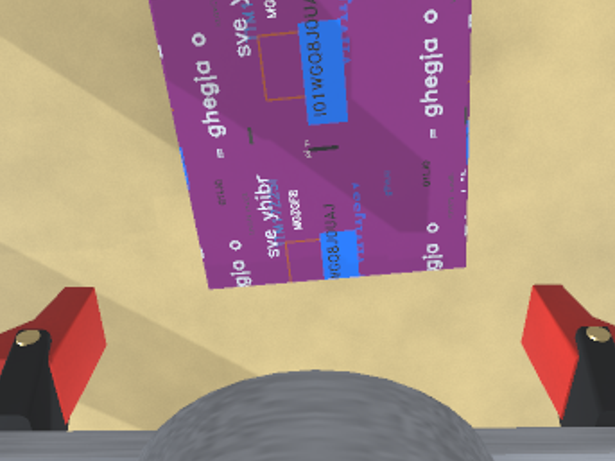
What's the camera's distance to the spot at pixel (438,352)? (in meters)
The estimated depth of the spot at pixel (438,352) from the camera is 0.27 meters.
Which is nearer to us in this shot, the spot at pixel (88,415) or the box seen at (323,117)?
Out of the spot at pixel (88,415) and the box seen at (323,117), closest to the camera is the box seen at (323,117).
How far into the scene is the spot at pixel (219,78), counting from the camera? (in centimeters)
The z-distance from the camera to the spot at pixel (219,78) is 14 centimeters.
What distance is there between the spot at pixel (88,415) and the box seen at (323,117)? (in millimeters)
The real-world distance between the spot at pixel (88,415) and the box seen at (323,117) is approximately 215 millimeters.
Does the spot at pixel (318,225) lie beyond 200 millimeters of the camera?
Nope
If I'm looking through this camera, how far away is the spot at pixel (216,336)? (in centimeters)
The spot at pixel (216,336) is at a depth of 27 centimeters.
